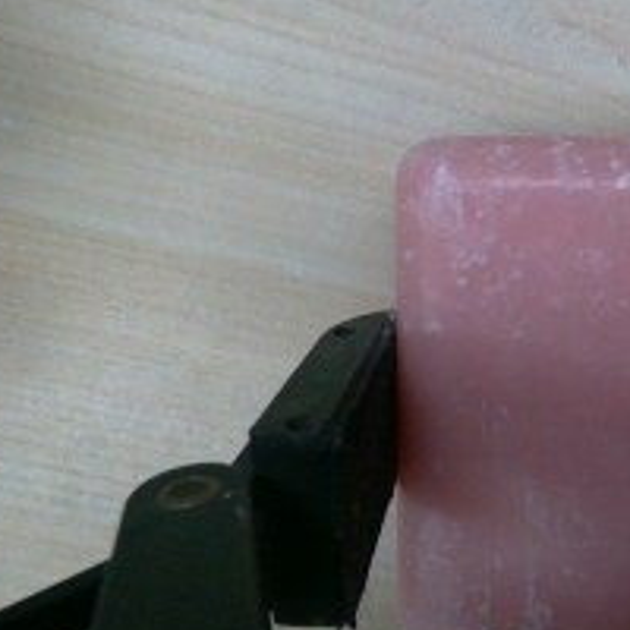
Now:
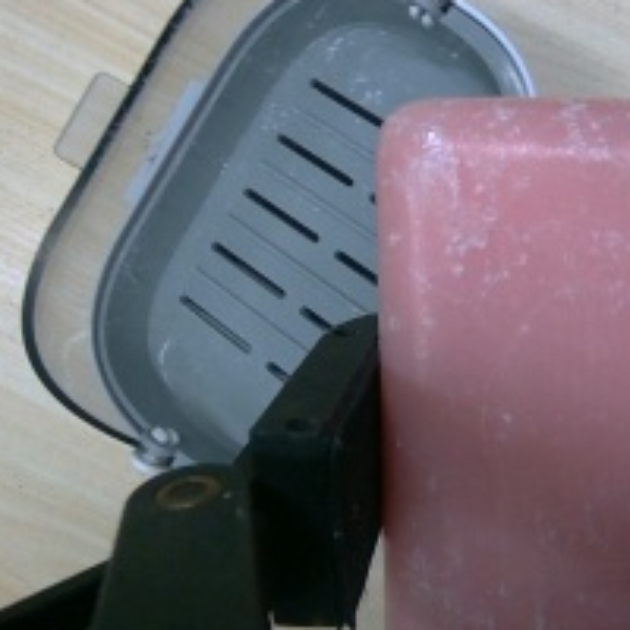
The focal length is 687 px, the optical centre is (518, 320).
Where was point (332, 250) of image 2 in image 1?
out of view
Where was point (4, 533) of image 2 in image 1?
out of view
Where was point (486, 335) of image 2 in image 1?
moved
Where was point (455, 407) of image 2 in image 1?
moved
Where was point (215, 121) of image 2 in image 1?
out of view
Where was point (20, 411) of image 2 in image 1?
out of view
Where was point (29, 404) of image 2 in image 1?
out of view
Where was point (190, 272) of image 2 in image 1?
out of view
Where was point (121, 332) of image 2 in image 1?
out of view
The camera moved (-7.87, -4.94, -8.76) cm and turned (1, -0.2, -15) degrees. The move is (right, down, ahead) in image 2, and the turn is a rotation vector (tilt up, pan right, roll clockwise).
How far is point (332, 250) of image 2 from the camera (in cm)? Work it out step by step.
In image 1: out of view, so can't triangulate
Depth by eye ≈ 17.2 cm
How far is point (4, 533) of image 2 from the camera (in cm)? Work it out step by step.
In image 1: out of view, so can't triangulate
Depth by eye ≈ 21.3 cm
